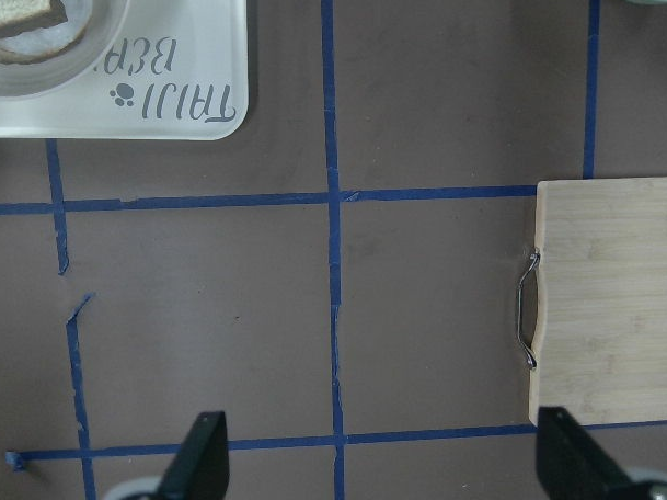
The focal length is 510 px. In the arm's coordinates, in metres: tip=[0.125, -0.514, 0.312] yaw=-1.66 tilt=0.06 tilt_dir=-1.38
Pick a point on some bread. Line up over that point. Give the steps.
Bread: at (25, 3)
Where the gripper would land: (336, 267)
Gap right in the picture ~ -0.225 m
Gap up in the picture ~ 0.215 m
Picture right, in the arm's axes = (cos(yaw), sin(yaw)) = (cos(-1.66), sin(-1.66)) = (-0.089, -0.996)
Picture up, in the arm's axes = (-sin(yaw), cos(yaw)) = (0.996, -0.089)
Move = gap right * picture right + gap up * picture up = -0.225 * (-0.089, -0.996) + 0.215 * (0.996, -0.089) = (0.234, 0.205) m
New position = tip + move = (0.125, -0.514) + (0.234, 0.205) = (0.359, -0.309) m
Distance to move = sqrt(0.234**2 + 0.205**2) = 0.311 m
Lined up to begin with (within 0.02 m)? 0.311 >= 0.02, so no
